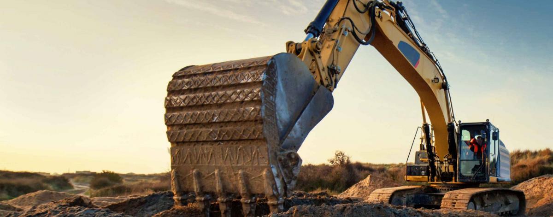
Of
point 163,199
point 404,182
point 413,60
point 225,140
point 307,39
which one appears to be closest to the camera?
point 225,140

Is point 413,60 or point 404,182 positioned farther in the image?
point 404,182

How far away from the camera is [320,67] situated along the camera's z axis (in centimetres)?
630

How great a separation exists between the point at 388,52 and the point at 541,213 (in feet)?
19.0

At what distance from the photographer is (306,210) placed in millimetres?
4664

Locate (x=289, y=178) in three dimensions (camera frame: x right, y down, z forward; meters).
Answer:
(0.14, 0.77, 5.44)

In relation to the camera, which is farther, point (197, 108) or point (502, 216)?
point (502, 216)

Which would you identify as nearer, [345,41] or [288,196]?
[288,196]

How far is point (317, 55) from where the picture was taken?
6273 mm

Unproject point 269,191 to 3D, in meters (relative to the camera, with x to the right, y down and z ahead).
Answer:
(-0.07, 0.86, 5.20)

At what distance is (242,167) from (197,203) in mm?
941

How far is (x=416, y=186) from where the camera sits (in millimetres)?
10852

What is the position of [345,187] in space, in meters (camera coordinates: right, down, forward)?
(2.56, 2.95, 18.64)

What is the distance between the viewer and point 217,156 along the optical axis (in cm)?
553

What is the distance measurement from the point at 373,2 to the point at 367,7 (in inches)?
7.2

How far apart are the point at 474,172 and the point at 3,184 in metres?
17.4

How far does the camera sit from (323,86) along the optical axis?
6031 millimetres

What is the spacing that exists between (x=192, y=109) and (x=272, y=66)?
3.57 feet

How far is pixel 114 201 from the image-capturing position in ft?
38.9

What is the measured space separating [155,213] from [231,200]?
211 centimetres

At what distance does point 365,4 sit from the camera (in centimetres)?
789

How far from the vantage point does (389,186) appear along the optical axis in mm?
15047

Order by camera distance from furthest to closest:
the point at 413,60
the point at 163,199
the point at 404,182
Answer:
the point at 404,182 > the point at 413,60 > the point at 163,199
